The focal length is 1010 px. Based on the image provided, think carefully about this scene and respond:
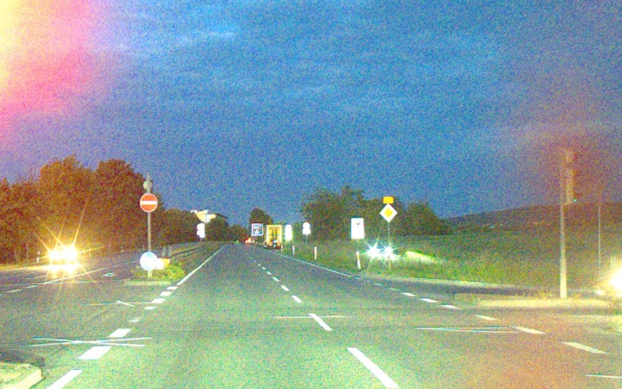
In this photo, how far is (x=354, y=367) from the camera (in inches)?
480

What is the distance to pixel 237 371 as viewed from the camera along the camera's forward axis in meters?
11.8

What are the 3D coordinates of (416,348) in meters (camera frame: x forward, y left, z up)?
(14.67, -1.52, -2.13)

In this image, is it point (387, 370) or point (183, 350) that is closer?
point (387, 370)

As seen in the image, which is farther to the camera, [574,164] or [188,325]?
[574,164]

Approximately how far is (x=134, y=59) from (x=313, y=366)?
23.7 metres

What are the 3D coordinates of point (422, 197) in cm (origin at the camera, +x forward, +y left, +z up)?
(4631, -506, -14)

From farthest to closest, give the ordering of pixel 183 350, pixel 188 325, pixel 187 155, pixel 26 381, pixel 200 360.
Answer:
pixel 187 155 → pixel 188 325 → pixel 183 350 → pixel 200 360 → pixel 26 381

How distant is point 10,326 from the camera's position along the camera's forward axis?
1834 cm

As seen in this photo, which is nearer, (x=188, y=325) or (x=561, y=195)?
(x=188, y=325)

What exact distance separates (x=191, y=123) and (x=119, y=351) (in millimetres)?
21561

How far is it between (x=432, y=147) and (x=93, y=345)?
32.8 metres

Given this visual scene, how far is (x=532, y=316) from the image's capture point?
2153 centimetres

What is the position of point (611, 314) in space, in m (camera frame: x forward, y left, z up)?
(22.15, -6.45, -2.47)

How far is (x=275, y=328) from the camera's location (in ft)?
58.5

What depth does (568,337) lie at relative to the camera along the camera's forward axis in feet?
55.8

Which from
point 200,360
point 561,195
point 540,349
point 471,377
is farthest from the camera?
point 561,195

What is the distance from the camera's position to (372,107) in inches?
1819

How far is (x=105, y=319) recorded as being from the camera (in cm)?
1949

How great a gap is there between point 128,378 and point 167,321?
25.5 feet

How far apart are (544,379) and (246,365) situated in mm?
3531

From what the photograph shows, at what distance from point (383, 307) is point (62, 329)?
8960 mm

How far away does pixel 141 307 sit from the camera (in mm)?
23166
